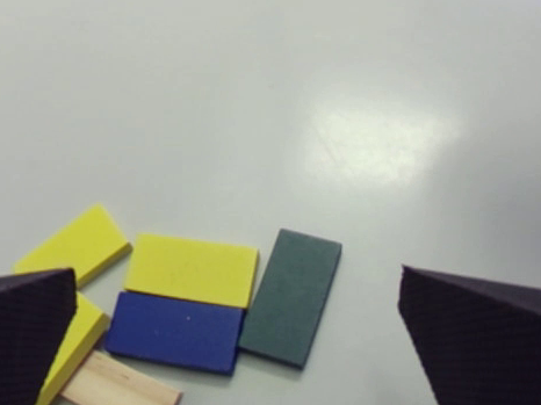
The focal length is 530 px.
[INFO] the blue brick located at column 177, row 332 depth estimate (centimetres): 15.6
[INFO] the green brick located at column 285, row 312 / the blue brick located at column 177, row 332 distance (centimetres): 3.4
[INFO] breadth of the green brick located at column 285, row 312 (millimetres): 21
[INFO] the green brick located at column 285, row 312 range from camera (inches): 6.1
